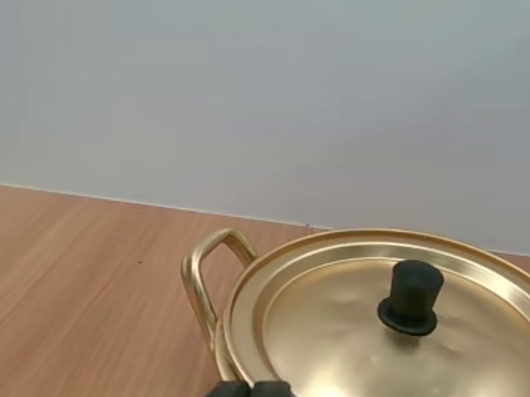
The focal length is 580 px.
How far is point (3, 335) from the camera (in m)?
0.333
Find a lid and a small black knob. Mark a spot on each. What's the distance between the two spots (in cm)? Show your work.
Lid: pixel (435, 366), depth ≈ 23.7 cm
Small black knob: pixel (405, 312), depth ≈ 24.5 cm
Offset across the image ≈ 2.4 cm
Depth offset = 24.5 - 23.7 = 0.8 cm
Distance = √(offset across the image² + depth offset²) = √(2.4² + 0.8²) = 2.5 cm
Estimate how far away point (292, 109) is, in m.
0.450
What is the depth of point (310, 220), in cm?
49.8
